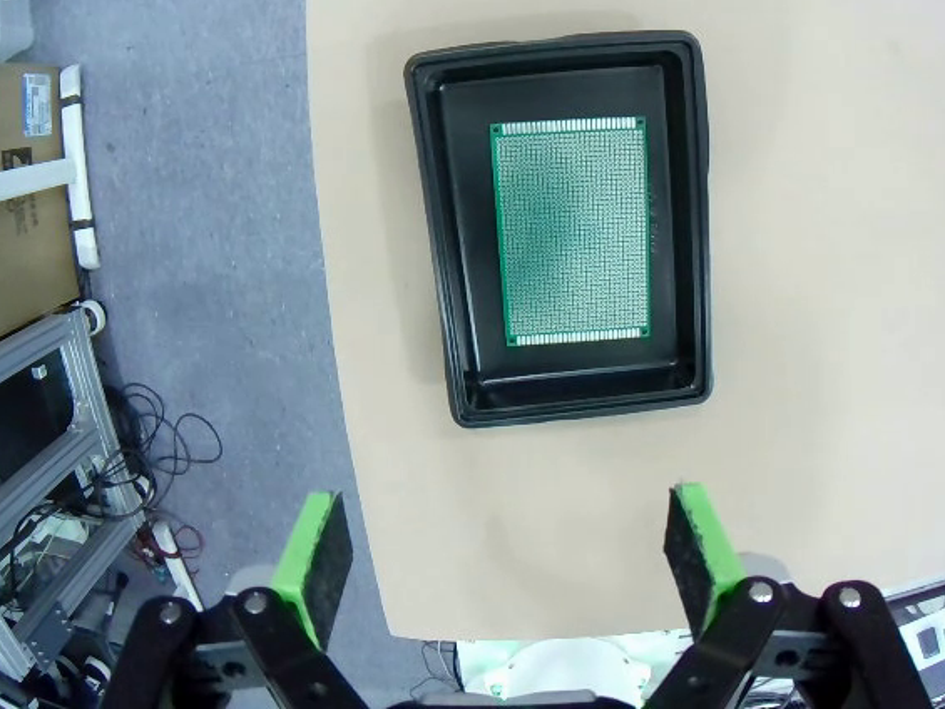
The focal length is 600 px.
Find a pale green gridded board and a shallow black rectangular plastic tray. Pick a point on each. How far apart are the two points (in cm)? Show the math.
Pale green gridded board: pixel (571, 178), depth ≈ 30.2 cm
Shallow black rectangular plastic tray: pixel (467, 89), depth ≈ 28.9 cm
Offset across the image ≈ 6.8 cm
Depth offset = 30.2 - 28.9 = 1.3 cm
Total distance = sqrt(offset across the image^2 + depth offset^2) = sqrt(6.8^2 + 1.3^2) = 6.9 cm
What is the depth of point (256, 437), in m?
1.360
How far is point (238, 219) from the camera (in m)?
1.192
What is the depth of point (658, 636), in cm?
57.8
